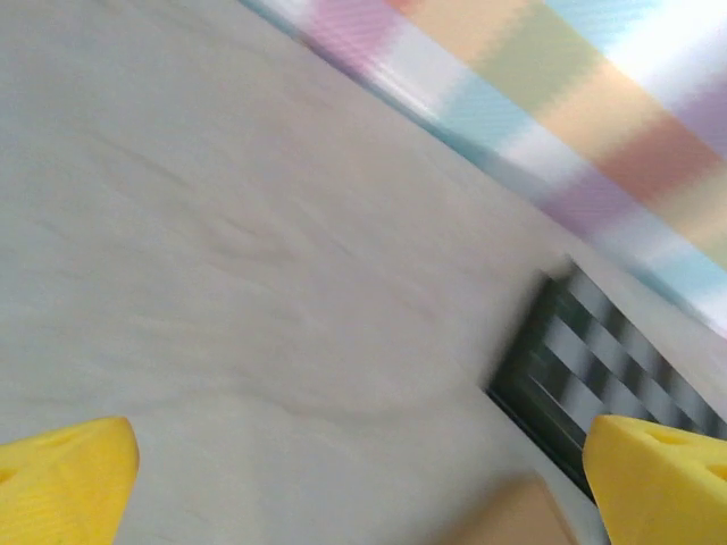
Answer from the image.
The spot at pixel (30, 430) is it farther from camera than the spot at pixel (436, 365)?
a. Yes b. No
b
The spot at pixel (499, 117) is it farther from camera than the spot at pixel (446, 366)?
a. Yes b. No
a
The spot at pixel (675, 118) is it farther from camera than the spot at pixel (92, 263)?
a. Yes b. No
a
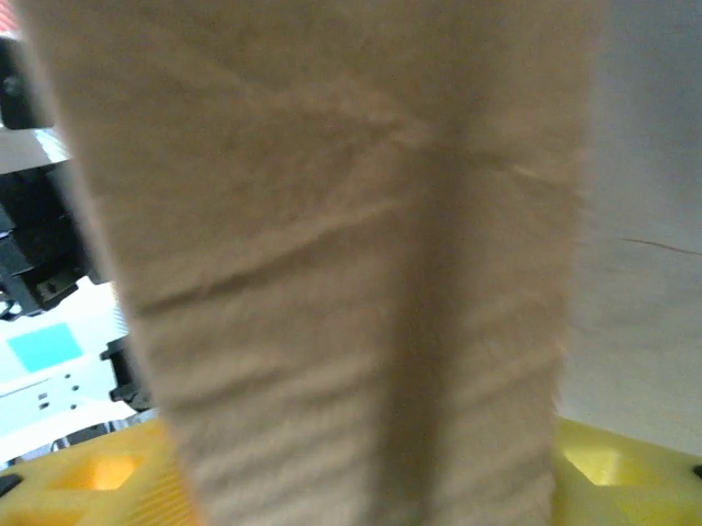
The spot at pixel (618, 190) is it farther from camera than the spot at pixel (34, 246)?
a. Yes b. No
b
